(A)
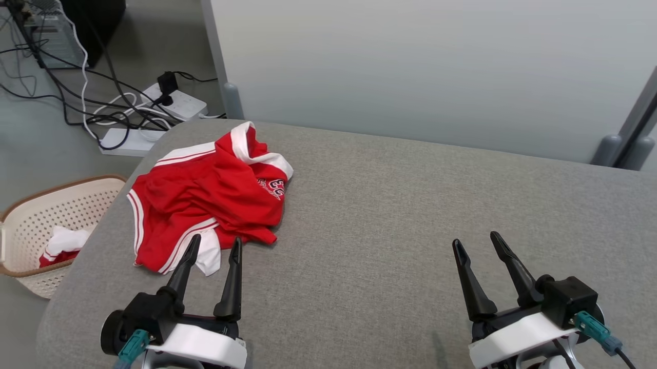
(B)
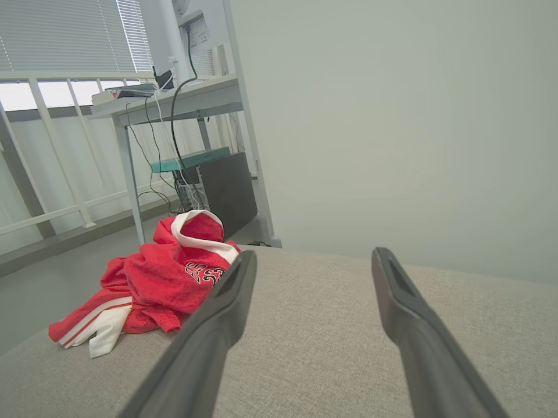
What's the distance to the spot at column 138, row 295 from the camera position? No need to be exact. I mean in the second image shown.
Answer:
37 cm or so.
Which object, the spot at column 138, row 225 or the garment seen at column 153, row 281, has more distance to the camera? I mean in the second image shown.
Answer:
That would be the spot at column 138, row 225.
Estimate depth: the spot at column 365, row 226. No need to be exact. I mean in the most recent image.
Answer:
Maybe 76 cm.
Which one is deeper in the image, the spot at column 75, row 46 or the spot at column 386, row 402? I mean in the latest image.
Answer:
That's the spot at column 75, row 46.
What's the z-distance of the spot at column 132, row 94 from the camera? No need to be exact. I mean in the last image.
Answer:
Close to 124 cm.
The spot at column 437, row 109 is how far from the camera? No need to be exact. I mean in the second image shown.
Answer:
58 cm from the camera.
